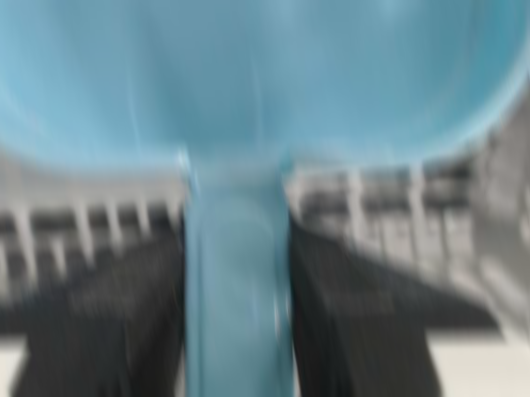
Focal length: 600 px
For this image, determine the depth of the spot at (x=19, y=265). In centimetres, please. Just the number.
25.0
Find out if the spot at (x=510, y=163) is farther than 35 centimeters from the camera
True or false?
false
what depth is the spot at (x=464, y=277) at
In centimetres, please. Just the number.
27.0
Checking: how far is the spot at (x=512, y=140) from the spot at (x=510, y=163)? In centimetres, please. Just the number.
1.1
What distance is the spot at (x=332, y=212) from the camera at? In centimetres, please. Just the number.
26.7
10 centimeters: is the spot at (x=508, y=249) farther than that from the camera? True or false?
true
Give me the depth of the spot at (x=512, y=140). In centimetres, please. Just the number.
25.9
